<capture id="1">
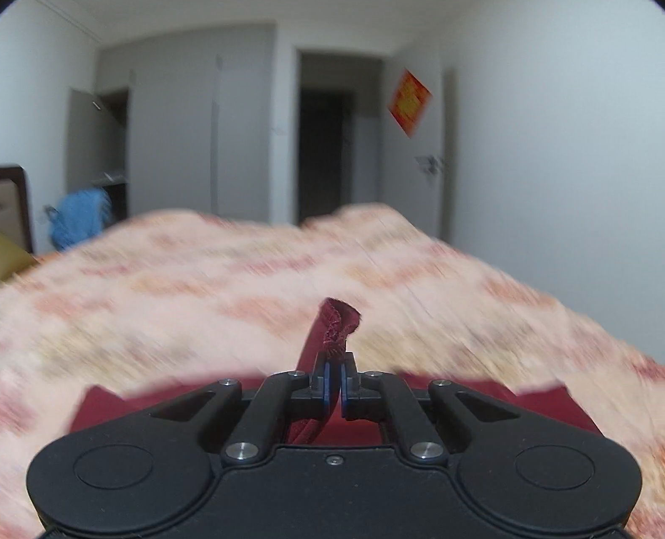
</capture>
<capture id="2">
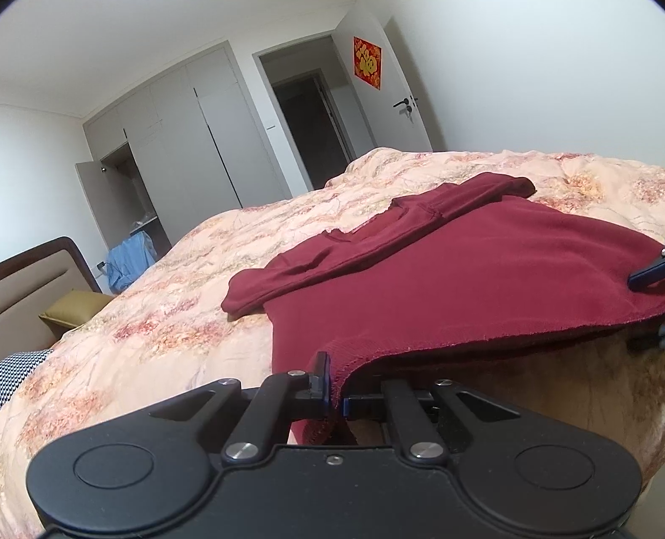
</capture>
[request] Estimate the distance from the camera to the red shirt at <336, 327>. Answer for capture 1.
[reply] 0.16 m
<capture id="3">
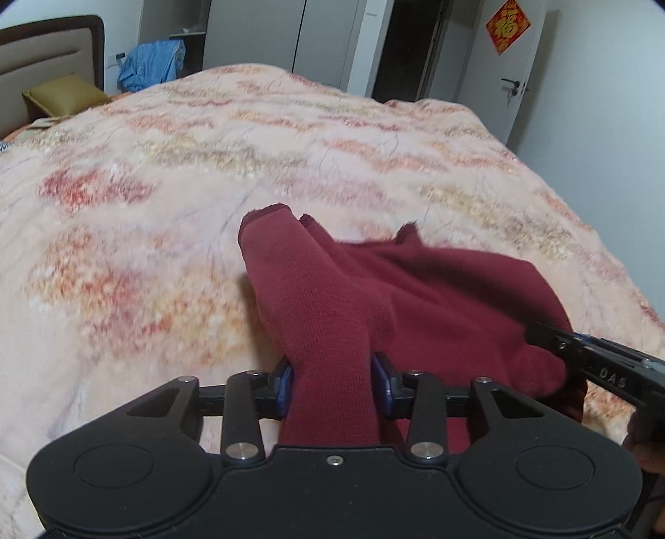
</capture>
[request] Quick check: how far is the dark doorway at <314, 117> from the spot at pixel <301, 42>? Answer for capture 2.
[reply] 1.72 m
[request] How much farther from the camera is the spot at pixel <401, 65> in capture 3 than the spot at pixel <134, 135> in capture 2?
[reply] 0.97 m
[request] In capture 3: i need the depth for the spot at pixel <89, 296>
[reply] 0.21 m
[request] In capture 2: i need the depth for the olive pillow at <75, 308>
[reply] 1.30 m
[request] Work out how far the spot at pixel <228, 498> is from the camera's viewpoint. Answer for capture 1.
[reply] 0.04 m
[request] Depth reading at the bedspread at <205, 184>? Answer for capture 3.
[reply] 0.40 m
